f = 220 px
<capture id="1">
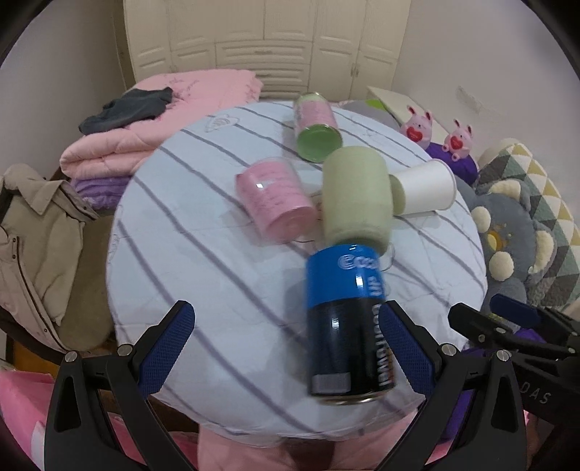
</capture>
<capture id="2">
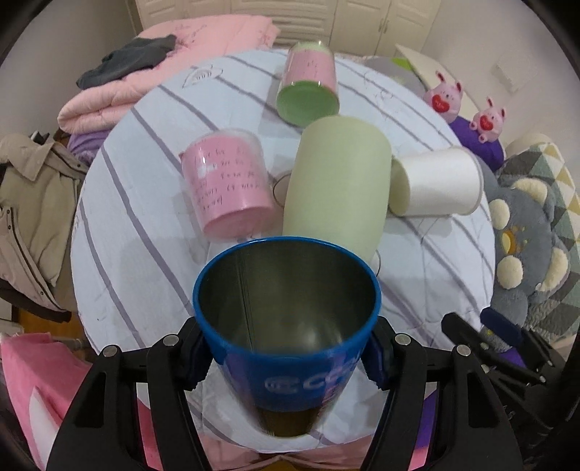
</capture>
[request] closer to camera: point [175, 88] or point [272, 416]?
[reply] point [272, 416]
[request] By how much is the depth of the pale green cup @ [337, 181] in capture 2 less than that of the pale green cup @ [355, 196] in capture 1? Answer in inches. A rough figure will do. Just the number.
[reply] 2
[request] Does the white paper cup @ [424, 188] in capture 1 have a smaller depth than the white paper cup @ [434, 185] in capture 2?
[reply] No.
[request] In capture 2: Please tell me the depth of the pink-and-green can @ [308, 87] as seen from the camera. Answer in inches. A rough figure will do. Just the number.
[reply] 7
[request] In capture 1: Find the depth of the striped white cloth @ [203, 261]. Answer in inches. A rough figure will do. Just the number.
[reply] 8
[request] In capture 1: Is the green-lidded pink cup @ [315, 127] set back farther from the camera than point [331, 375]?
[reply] Yes.
